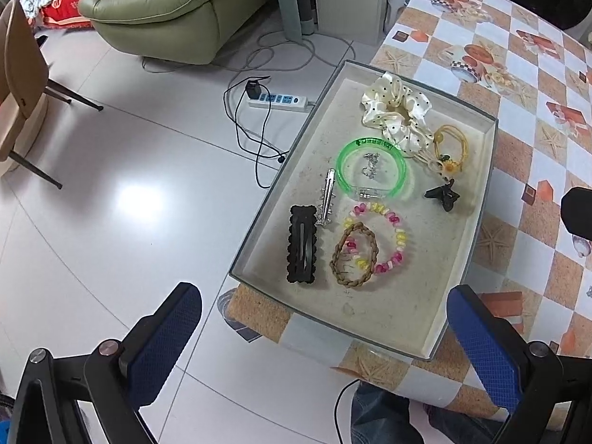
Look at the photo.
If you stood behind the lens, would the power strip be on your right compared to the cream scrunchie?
No

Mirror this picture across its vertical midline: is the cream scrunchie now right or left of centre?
Left

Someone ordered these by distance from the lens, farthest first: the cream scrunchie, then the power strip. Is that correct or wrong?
Wrong

